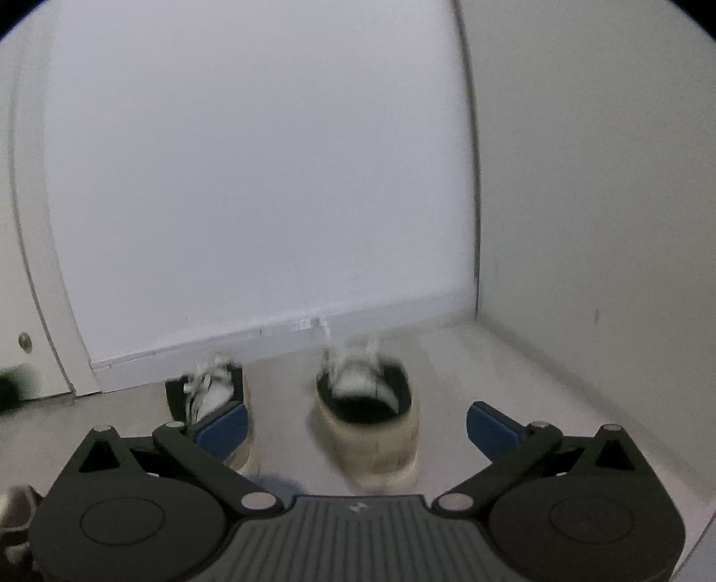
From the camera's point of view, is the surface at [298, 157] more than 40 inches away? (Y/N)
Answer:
N
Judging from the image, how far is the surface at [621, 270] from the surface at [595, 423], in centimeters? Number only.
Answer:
19.8
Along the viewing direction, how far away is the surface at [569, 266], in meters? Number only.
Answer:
0.392
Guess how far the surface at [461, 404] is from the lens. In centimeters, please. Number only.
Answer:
42.2
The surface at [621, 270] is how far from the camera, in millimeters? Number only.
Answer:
306
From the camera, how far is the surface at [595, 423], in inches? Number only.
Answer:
13.5
